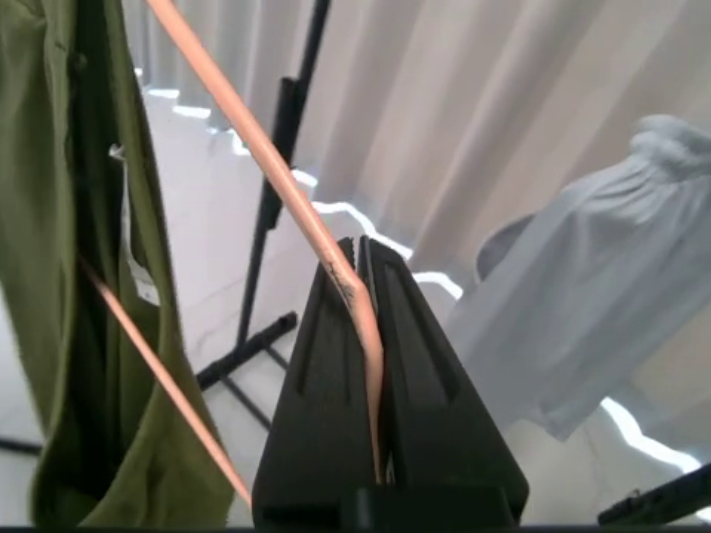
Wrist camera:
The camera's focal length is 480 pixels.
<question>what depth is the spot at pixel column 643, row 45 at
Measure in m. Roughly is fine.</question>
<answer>I'd estimate 0.98 metres.</answer>
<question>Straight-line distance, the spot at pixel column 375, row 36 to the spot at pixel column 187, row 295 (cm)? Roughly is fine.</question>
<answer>It comes to 89 centimetres.</answer>
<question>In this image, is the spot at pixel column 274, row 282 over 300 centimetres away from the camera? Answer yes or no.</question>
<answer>No.</answer>
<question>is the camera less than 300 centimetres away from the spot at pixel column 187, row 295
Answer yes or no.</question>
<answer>Yes.</answer>
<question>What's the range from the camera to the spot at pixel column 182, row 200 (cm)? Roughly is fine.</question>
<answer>It's 152 centimetres away.</answer>
